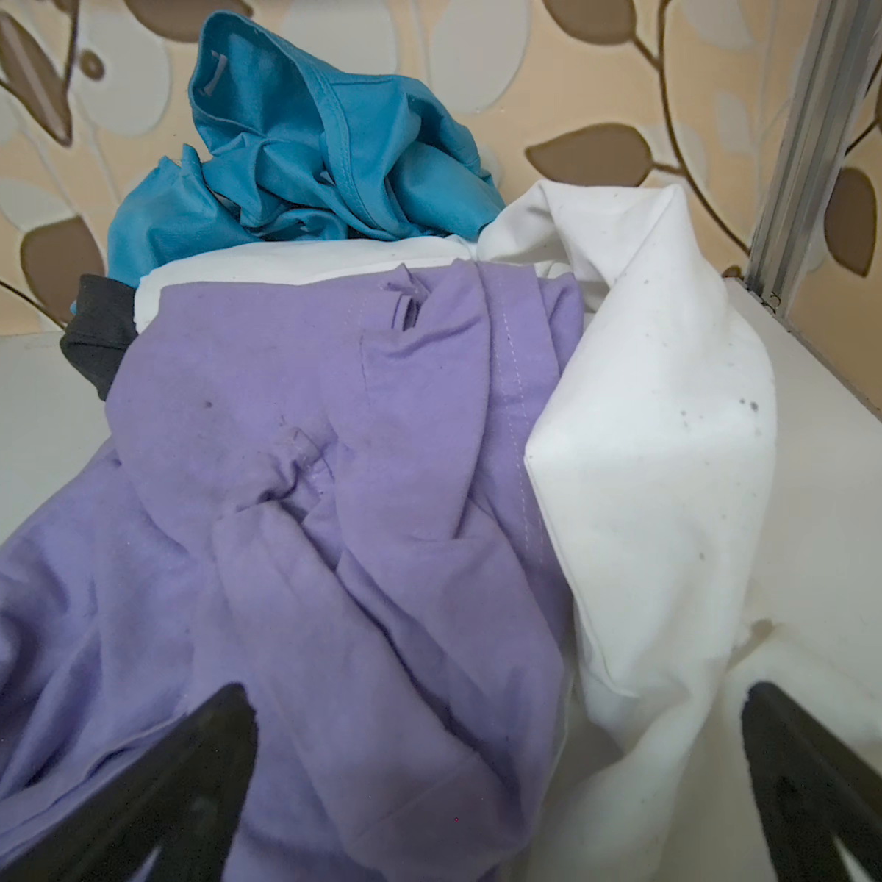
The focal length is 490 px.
Input: What distance is the turquoise garment near x=343, y=154 from the robot's fingertips? Round it. Use a full sentence.
Output: The turquoise garment near x=343, y=154 is located 11 in from the end effector's fingertips.
Input: Does the end effector need a leftward or rightward shift to align with the cloth near x=98, y=338? Tell me briefly.
Output: The cloth near x=98, y=338 lies to the gripper's left.
Input: Tell me which way, left or right, the TCP should go for the lavender garment near x=294, y=537. Use a full sentence.
Output: Horizontally, the lavender garment near x=294, y=537 is offset from the gripper to the left.
Input: The cloth near x=98, y=338: how far in front of the fingers, along the direction the hand points? Round it. Use a full sentence.
Output: The fingertips would draw level with the cloth near x=98, y=338 after a forward move of 8 in.
